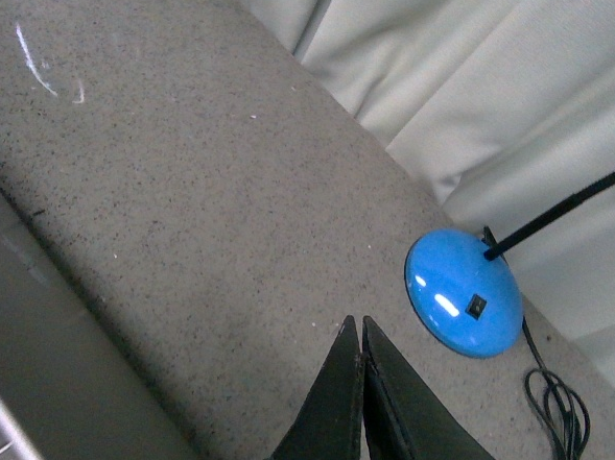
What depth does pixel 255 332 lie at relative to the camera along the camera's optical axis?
0.322m

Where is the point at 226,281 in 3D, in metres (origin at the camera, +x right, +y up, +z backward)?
(-0.065, -0.041, -0.335)

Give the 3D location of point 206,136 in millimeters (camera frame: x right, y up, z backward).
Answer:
(-99, 92, -408)

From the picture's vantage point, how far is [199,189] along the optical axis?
37.2 centimetres

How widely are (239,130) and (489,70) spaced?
9.54 inches

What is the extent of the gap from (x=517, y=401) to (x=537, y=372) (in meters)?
0.046

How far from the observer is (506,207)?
0.432 m

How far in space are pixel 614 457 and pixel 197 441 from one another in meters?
0.394

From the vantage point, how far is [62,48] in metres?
0.397

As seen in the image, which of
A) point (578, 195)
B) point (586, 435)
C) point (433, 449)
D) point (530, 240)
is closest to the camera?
point (433, 449)

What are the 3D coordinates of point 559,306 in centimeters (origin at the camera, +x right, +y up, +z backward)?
(27.2, -8.2, -44.1)

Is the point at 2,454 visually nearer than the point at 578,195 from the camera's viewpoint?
Yes

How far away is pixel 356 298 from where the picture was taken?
0.374 m

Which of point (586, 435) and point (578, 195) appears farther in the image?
point (586, 435)

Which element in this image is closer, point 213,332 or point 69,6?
point 213,332

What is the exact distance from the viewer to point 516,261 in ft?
1.477

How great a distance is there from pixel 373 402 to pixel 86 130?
0.367 metres

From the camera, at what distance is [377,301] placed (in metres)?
0.382

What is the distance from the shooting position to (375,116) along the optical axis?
1.643 feet

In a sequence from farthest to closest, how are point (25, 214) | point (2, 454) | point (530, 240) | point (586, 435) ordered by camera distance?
point (530, 240) → point (586, 435) → point (25, 214) → point (2, 454)

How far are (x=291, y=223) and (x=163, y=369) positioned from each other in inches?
6.67

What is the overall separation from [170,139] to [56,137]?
0.092 m

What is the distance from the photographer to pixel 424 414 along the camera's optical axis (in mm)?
67
